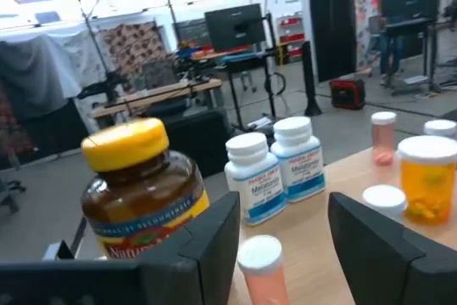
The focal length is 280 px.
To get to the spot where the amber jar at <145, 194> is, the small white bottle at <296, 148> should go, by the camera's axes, 4.0 in to the left, 1.1 in down and 5.2 in back.
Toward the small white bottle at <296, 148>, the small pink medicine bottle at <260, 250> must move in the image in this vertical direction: up.
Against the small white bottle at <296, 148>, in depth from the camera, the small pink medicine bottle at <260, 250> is closer.
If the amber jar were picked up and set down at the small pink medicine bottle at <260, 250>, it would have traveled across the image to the right.
